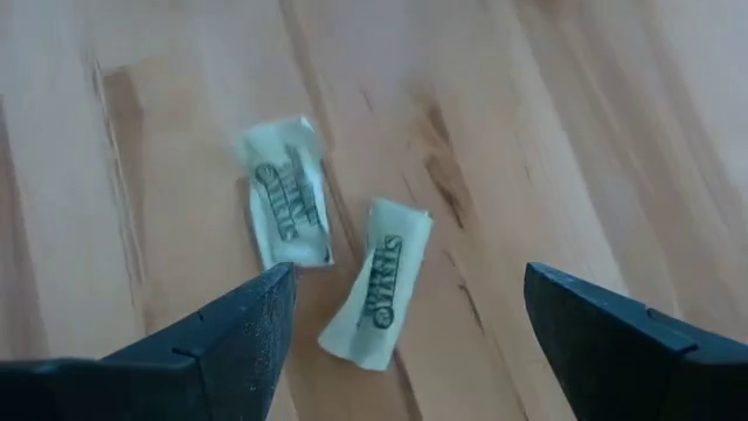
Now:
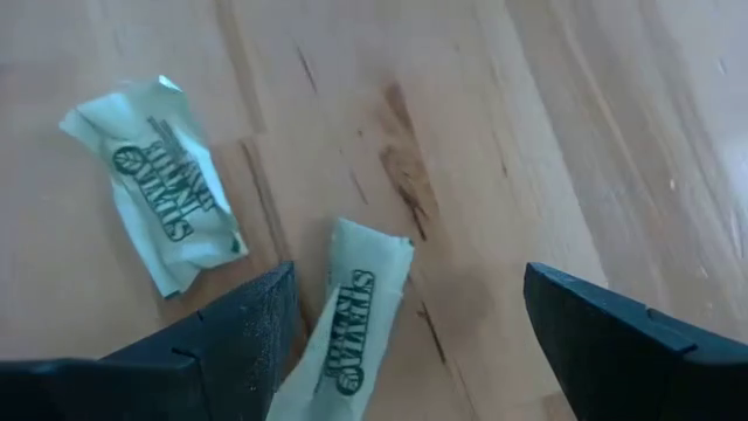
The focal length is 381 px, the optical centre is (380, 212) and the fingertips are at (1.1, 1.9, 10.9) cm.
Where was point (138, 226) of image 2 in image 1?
[262, 225]
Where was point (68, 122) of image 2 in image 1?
[236, 142]
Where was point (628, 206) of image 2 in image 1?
[634, 201]
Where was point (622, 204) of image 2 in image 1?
[629, 199]
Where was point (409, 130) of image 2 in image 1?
[447, 142]
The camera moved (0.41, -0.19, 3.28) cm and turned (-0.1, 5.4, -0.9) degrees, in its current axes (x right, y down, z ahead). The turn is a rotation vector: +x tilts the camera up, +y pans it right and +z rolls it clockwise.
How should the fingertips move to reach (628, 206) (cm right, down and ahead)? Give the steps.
In image 1: (634, 201)
Lens distortion: small
Without the rotation = (634, 201) rotated by (0.1, -5.4, 0.9) degrees = (585, 204)
Shift in x = 585 − 628 = -43 px
Pixels from centre = 585 − 380 = 205 px
Depth = (focal length × move right − pixels from centre × move ahead) / shift = (381 × 0.41 − 205 × 3.28) / (-43) = (156.21 − 672.4) / (-43) = -516.19 / (-43) = 12.0 cm
Right of the camera = (x − centre x) × depth / focal length = (628 − 380) × 12.0 / 381 = 7.8 cm
Down from the camera = (y − centre y) × depth / focal length = (206 − 212) × 12.0 / 381 = -0.2 cm
From the fingertips = (right, down, depth) − fingertips = (7.8, -0.2, 12.0) − (1.1, 1.9, 10.9) = (6.7, -2.1, 1.1) cm
Between the fingers? no
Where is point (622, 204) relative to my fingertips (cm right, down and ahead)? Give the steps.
In image 1: (629, 199)
Lens distortion: small
Without the rotation = (629, 199) rotated by (0.1, -5.4, 0.9) degrees = (581, 202)
Shift in x = 581 − 622 = -41 px
Pixels from centre = 581 − 380 = 201 px
Depth = (focal length × move right − pixels from centre × move ahead) / shift = (381 × 0.41 − 201 × 3.28) / (-41) = (156.21 − 659.28) / (-41) = -503.07 / (-41) = 12.3 cm
Right of the camera = (x − centre x) × depth / focal length = (622 − 380) × 12.3 / 381 = 7.8 cm
Down from the camera = (y − centre y) × depth / focal length = (204 − 212) × 12.3 / 381 = -0.3 cm
From the fingertips = (right, down, depth) − fingertips = (7.8, -0.3, 12.3) − (1.1, 1.9, 10.9) = (6.7, -2.2, 1.4) cm
Between the fingers? no
